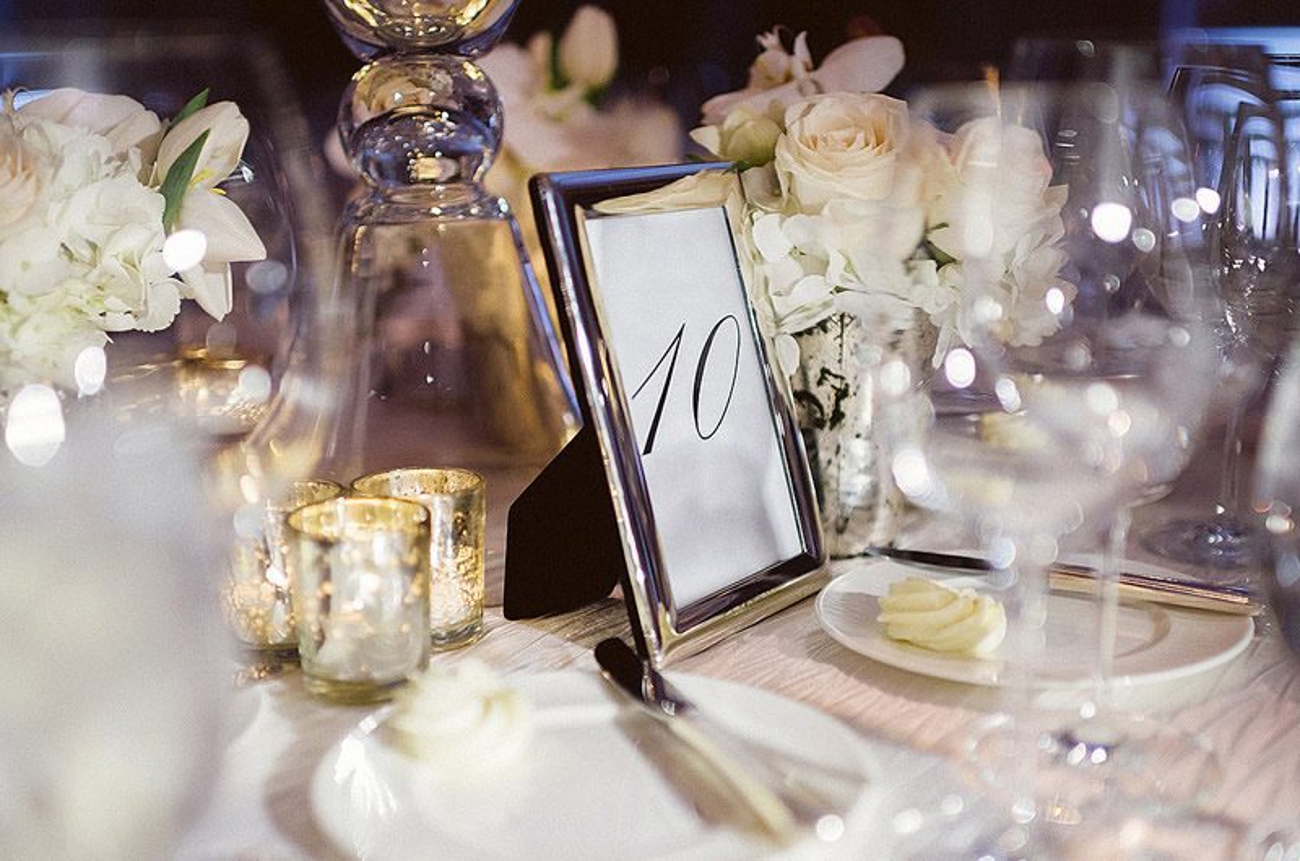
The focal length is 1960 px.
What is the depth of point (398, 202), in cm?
76.5
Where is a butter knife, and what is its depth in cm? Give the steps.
Location: (1091, 580)
Edge pixels: (866, 551), (1260, 606)
Size in the image = sqrt((1260 - 866)**2 + (606 - 551)**2) = 398 px
Actual size ~ 15.1 cm
Depth = focal length * actual size / size in the image = 1960 * 15.1 / 398 = 74.4 cm
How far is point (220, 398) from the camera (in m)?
0.804
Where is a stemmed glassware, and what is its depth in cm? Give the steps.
Location: (1057, 369)
Edge pixels: (1024, 837), (1083, 83)
Size in the image = sqrt((1083 - 1024)**2 + (837 - 83)**2) = 756 px
Actual size ~ 24.0 cm
Depth = focal length * actual size / size in the image = 1960 * 24.0 / 756 = 62.2 cm
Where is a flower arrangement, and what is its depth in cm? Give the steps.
Location: (879, 203)
Edge pixels: (707, 103), (1061, 304)
Size in the image = sqrt((1061 - 707)**2 + (304 - 103)**2) = 407 px
Actual size ~ 16.2 cm
Depth = focal length * actual size / size in the image = 1960 * 16.2 / 407 = 78.0 cm
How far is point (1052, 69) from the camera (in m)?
0.677
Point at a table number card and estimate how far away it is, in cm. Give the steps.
Location: (662, 429)
Edge pixels: (632, 171), (686, 653)
Size in the image = sqrt((686 - 632)**2 + (653 - 171)**2) = 485 px
Actual size ~ 18.0 cm
Depth = focal length * actual size / size in the image = 1960 * 18.0 / 485 = 72.7 cm
